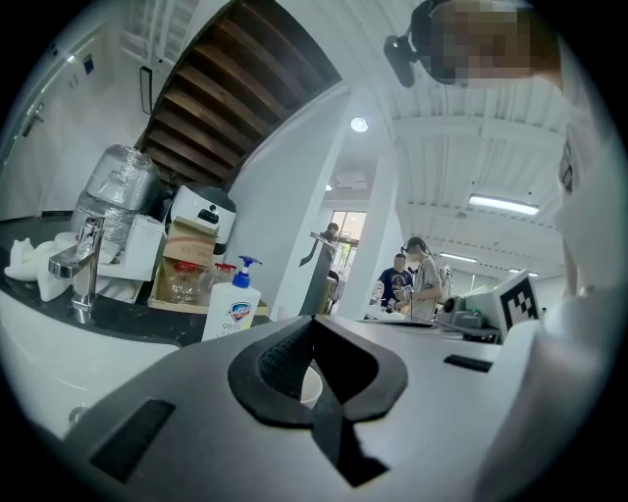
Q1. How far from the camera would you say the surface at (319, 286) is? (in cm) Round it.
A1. Seen from the camera, the surface at (319, 286) lies at a depth of 143 centimetres.

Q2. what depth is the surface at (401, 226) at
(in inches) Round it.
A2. The surface at (401, 226) sits 139 inches from the camera.

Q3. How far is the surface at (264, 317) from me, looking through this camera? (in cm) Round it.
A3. The estimated depth of the surface at (264, 317) from the camera is 46 centimetres.

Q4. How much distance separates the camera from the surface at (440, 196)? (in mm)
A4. From the viewpoint of this photo, the surface at (440, 196) is 2107 millimetres away.

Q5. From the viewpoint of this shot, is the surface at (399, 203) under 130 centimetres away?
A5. no

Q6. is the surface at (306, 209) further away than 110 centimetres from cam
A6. no

